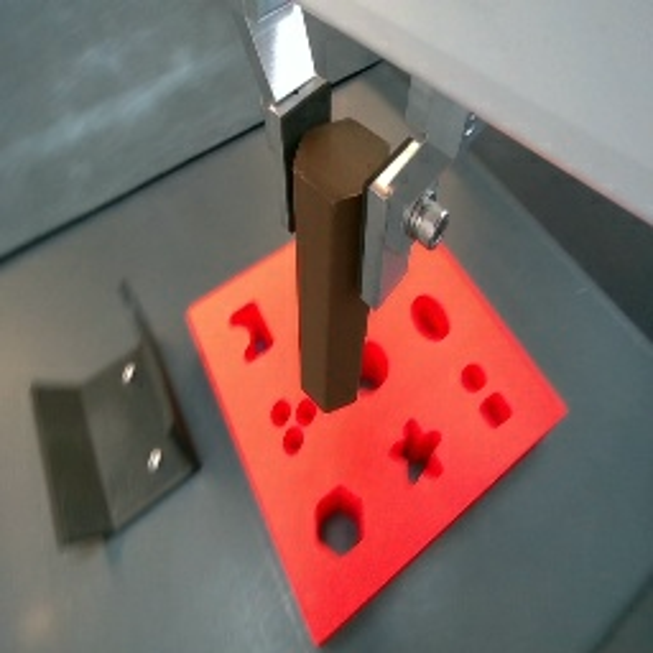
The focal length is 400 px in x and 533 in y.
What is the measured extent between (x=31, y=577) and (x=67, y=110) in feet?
1.207

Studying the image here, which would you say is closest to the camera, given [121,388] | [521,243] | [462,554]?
[462,554]

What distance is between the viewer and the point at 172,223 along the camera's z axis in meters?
0.463

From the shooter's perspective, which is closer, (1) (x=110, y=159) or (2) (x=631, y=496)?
(2) (x=631, y=496)

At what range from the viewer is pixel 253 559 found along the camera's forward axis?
12.32 inches

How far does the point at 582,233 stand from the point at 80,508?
0.499m

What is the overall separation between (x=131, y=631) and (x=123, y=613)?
0.47 inches

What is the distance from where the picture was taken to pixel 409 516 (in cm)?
27.7

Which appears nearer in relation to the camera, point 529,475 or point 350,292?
point 350,292

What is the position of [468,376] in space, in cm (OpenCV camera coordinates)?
(12.4, 3.1, 33.1)

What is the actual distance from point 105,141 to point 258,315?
0.275 m

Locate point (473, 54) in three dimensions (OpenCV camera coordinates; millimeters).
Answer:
(27, -35, 68)

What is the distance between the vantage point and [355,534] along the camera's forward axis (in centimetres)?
31.5

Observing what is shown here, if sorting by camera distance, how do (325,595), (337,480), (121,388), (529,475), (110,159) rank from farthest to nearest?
(110,159) → (121,388) → (529,475) → (337,480) → (325,595)

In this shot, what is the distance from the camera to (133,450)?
345 mm

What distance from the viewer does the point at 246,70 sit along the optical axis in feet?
1.681

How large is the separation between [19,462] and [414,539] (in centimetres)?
34.1

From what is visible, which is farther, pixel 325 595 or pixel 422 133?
pixel 325 595

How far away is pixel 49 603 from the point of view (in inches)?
11.93

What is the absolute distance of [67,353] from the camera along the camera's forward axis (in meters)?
0.394

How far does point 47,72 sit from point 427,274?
0.448 metres

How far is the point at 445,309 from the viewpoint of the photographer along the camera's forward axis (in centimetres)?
34.7

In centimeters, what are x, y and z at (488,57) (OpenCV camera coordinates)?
(2.9, -3.4, 6.7)
